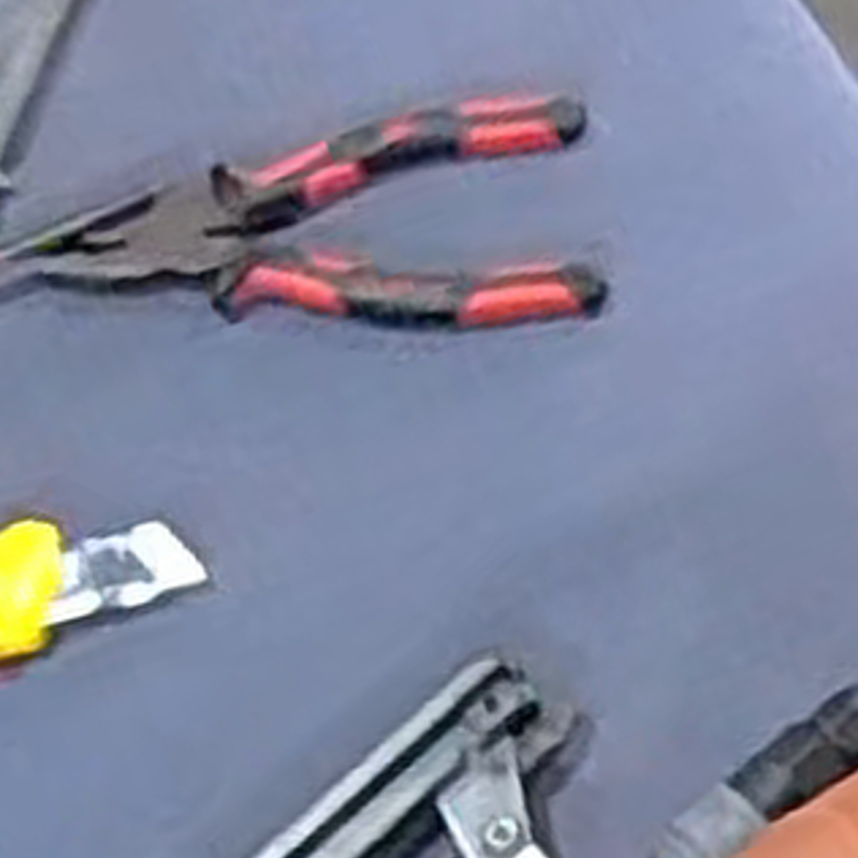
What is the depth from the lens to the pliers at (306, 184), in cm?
61.3
